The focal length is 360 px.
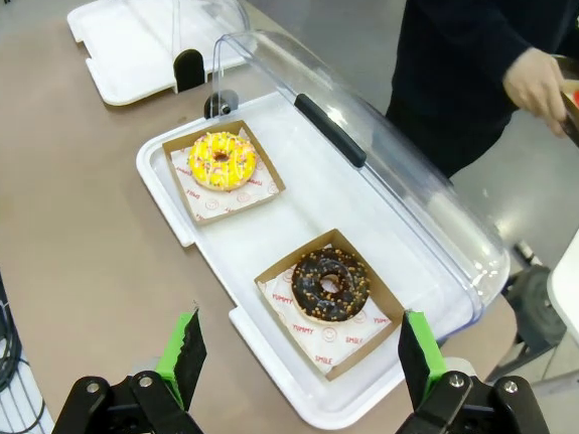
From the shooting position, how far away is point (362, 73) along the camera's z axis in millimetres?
2244

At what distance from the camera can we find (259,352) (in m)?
0.379

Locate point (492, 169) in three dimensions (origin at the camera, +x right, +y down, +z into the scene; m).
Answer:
(1.240, -0.291, 1.982)

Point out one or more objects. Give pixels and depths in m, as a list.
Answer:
- chocolate donut (330, 283): 0.426 m
- yellow donut (221, 160): 0.500 m

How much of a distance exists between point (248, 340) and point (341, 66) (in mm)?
2207

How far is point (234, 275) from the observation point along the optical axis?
43.7 cm

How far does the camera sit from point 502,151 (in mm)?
2090

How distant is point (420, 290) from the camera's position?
0.465m

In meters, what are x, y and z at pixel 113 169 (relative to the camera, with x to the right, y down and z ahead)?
(-0.264, -0.071, 0.501)

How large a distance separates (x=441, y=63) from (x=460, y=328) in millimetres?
413

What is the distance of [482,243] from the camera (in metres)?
0.314

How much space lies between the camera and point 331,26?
2512mm

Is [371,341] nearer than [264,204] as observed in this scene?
Yes

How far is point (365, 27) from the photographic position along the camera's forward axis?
8.490 feet

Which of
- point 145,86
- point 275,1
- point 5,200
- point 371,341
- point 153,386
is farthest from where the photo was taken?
point 275,1

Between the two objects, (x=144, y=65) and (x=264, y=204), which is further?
(x=144, y=65)

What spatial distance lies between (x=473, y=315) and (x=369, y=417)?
0.184 meters
